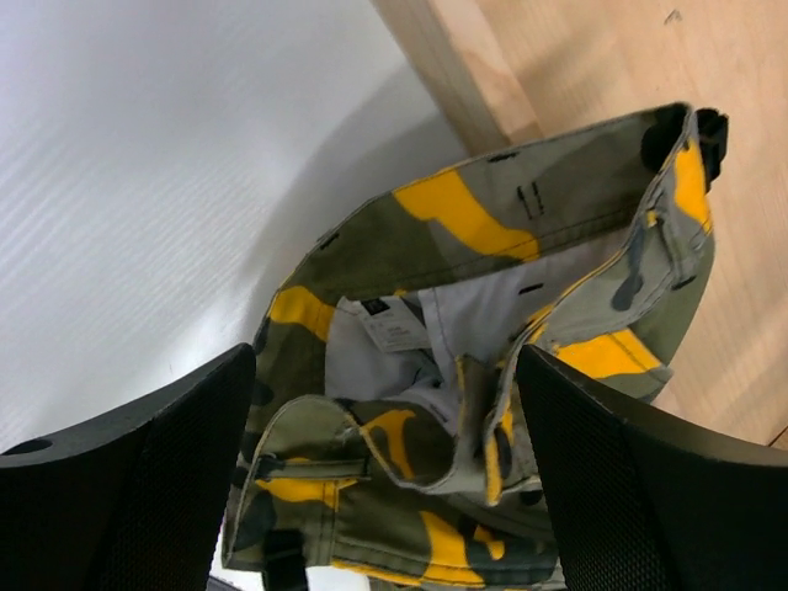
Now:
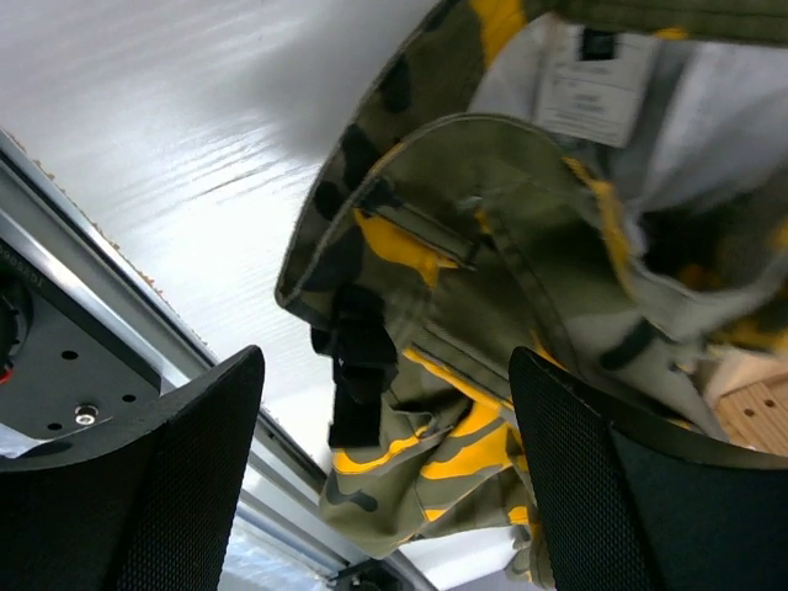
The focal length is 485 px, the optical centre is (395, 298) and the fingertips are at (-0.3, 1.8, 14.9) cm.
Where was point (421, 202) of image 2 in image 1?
[307, 453]
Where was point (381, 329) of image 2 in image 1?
[299, 557]
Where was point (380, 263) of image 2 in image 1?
[291, 506]
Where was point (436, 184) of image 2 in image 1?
[312, 435]
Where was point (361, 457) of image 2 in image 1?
out of view
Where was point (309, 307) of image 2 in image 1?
[243, 561]
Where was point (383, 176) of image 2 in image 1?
[265, 453]
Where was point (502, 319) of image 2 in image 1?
[395, 512]
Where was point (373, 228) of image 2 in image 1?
[277, 486]
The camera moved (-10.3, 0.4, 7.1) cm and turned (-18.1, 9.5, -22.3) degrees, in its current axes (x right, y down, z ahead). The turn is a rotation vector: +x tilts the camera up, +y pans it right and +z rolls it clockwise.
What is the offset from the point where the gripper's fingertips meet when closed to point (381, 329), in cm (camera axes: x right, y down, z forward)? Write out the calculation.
In image 1: (299, 557)
Lens distortion: small
With the camera's turn undone = (299, 557) rotated by (18.1, -9.5, 22.3) degrees = (166, 329)
Shift in x = 166 - 381 = -215 px
Pixels from centre = 166 - 395 = -229 px
Depth = (focal length × move right - pixels from centre × move ahead) / shift = (485 × (-10.3) - (-229) × 7.1) / (-215) = (-4995.5 - (-1625.9)) / (-215) = -3369.6 / (-215) = 15.7 cm
Right of the camera = (x - centre x) × depth / focal length = (381 - 395) × 15.7 / 485 = -0.5 cm
Down from the camera = (y - centre y) × depth / focal length = (329 - 298) × 15.7 / 485 = 1.0 cm
Offset = (right, down, depth) - fingertips = (-0.5, 1.0, 15.7) - (-0.3, 1.8, 14.9) = (-0.2, -0.8, 0.8) cm
Between the fingers? maybe
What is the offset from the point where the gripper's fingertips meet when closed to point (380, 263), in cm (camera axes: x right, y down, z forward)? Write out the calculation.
In image 1: (291, 506)
Lens distortion: small
With the camera's turn undone = (291, 506) rotated by (18.1, -9.5, 22.3) degrees = (171, 283)
Shift in x = 171 - 380 = -209 px
Pixels from centre = 171 - 395 = -224 px
Depth = (focal length × move right - pixels from centre × move ahead) / shift = (485 × (-10.3) - (-224) × 7.1) / (-209) = (-4995.5 - (-1590.4)) / (-209) = -3405.1 / (-209) = 16.3 cm
Right of the camera = (x - centre x) × depth / focal length = (380 - 395) × 16.3 / 485 = -0.5 cm
Down from the camera = (y - centre y) × depth / focal length = (263 - 298) × 16.3 / 485 = -1.2 cm
Offset = (right, down, depth) - fingertips = (-0.5, -1.2, 16.3) - (-0.3, 1.8, 14.9) = (-0.2, -3.0, 1.4) cm
Between the fingers? no
